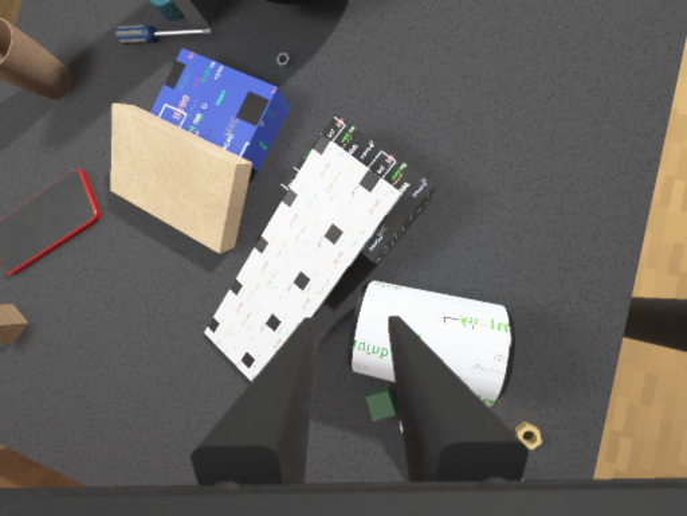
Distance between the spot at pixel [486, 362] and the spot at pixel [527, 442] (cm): 11.0 centimeters
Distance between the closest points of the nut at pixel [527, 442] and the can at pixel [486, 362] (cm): 4.5 centimeters
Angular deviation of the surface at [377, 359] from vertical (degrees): 62 degrees
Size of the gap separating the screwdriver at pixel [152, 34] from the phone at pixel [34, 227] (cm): 15.5 centimeters
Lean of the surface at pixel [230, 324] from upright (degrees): 74 degrees
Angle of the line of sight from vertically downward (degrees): 13 degrees
